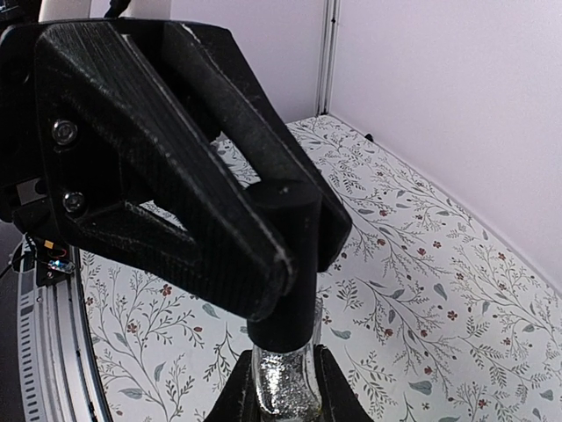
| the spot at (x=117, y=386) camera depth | 29 cm |
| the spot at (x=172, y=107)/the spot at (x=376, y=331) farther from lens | The spot at (x=376, y=331) |
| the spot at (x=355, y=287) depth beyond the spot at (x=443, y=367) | 10 cm |
